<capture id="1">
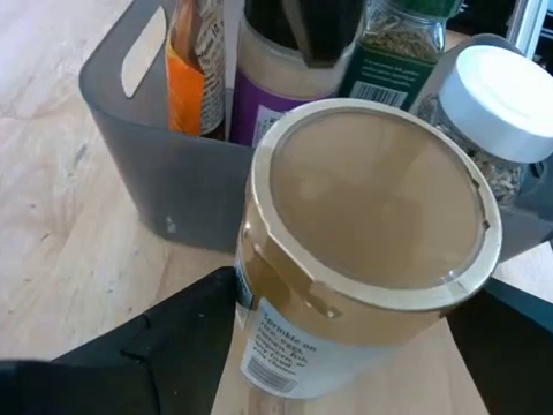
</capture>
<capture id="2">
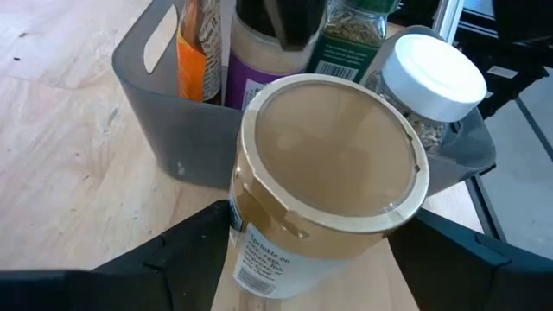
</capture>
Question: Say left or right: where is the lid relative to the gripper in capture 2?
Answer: Right.

